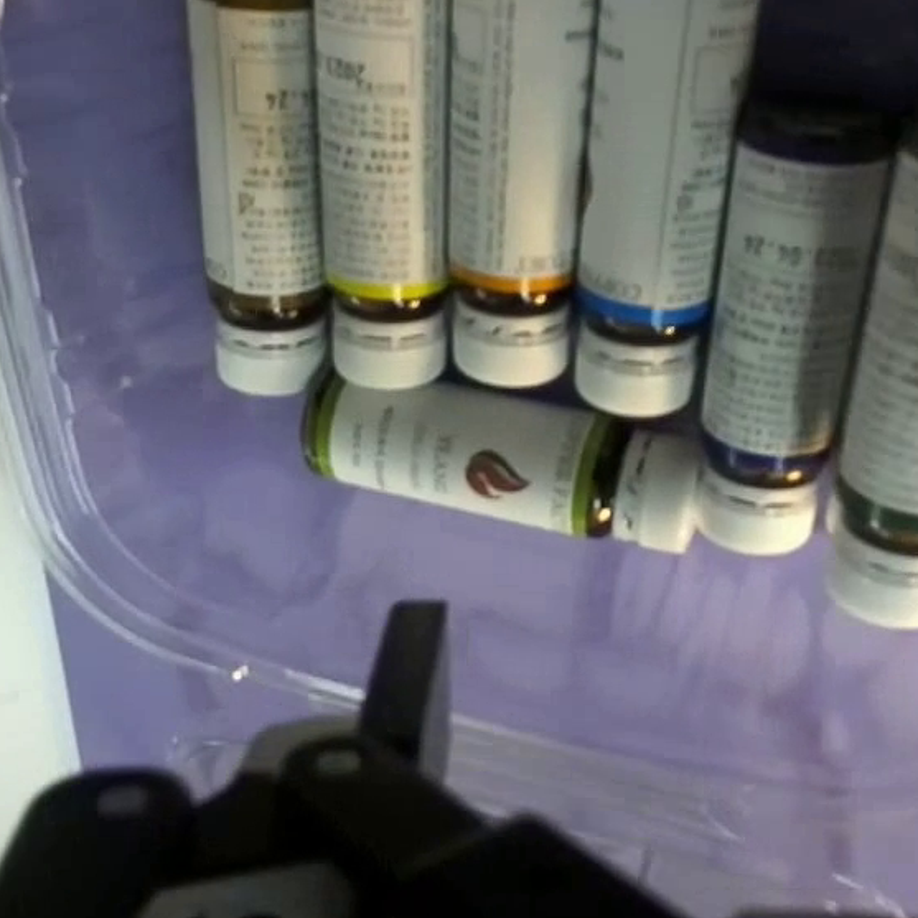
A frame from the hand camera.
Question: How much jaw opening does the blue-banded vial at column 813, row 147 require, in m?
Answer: 0.024 metres

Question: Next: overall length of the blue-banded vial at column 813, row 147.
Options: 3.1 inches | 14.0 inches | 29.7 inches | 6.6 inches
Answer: 3.1 inches

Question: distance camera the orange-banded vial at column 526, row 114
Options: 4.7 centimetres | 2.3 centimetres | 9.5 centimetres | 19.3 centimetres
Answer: 19.3 centimetres

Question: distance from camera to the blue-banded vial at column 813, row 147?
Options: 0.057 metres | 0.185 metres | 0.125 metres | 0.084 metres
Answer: 0.185 metres

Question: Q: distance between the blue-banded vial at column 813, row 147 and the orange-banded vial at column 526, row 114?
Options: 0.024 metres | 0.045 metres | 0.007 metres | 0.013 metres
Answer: 0.045 metres

